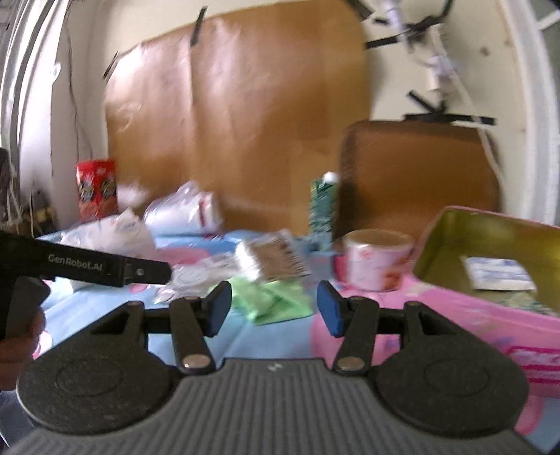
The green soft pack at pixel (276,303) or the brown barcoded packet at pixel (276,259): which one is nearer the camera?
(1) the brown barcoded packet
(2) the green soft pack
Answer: 2
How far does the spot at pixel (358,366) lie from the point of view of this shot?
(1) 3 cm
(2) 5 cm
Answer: 2
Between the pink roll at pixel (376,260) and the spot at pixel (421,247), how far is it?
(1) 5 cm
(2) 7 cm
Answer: 2
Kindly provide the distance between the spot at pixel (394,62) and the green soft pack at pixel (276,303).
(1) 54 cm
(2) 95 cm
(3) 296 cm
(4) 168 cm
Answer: 1
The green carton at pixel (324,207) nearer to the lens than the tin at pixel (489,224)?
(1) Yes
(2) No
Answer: 2
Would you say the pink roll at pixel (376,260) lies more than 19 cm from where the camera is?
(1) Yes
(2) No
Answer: 1
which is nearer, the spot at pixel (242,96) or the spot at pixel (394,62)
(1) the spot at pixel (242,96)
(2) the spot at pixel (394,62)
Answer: 2
